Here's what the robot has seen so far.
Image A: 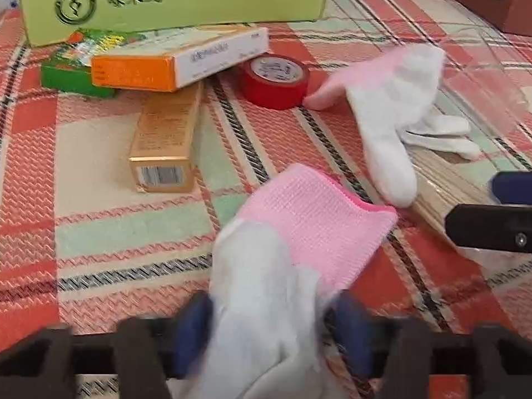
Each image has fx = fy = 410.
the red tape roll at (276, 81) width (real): 46 mm
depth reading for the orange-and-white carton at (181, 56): 210 mm
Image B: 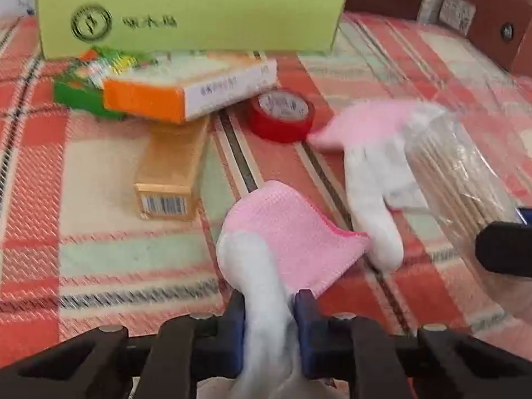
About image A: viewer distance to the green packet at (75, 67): 251 mm
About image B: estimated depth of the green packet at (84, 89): 261 mm
